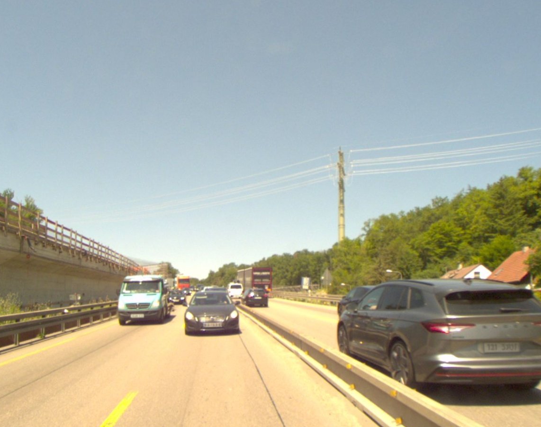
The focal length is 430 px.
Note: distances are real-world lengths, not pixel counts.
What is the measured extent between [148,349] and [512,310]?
9254 mm

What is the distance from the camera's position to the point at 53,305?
21.4 meters

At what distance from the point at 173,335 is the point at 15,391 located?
8181 mm

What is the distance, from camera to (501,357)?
3975mm

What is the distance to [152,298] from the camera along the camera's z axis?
18.2 m

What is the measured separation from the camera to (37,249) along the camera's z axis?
817 inches

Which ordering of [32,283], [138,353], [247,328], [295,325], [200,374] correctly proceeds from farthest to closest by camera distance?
[32,283]
[295,325]
[247,328]
[138,353]
[200,374]

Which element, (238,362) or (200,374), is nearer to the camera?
(200,374)

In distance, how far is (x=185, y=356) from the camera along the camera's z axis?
9968 millimetres

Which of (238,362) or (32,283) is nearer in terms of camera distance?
(238,362)

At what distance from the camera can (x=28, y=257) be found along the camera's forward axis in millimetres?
19213

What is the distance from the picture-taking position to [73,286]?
2962cm

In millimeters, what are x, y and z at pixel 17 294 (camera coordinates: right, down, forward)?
(-13141, 4085, 20417)

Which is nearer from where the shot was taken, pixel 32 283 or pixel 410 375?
pixel 410 375

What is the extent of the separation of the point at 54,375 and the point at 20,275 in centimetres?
1587

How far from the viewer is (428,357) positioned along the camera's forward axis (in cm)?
522

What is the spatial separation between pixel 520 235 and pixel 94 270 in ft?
252

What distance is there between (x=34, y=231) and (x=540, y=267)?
4576 centimetres

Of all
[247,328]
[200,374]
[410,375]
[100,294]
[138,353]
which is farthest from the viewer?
[100,294]

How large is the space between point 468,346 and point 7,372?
28.1ft

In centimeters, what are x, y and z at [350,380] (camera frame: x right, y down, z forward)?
(101, 219, 549)

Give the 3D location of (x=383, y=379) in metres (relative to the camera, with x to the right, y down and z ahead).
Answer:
(1.75, 2.66, 6.78)

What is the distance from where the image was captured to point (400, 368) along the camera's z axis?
5834 millimetres
